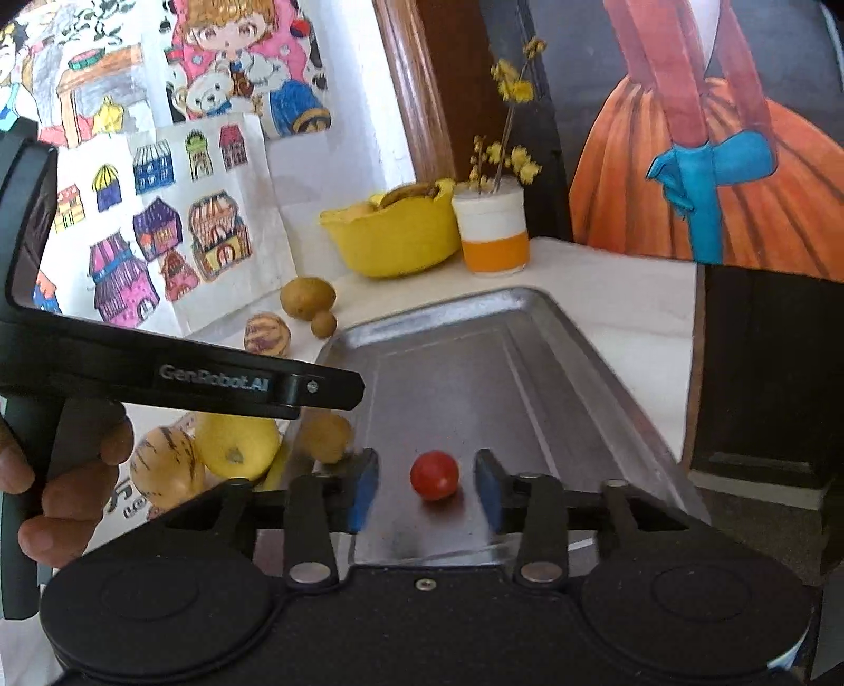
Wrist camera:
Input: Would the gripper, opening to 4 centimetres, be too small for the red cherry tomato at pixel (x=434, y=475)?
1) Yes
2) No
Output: 2
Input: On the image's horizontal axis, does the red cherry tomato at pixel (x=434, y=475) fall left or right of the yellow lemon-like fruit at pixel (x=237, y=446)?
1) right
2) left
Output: 1
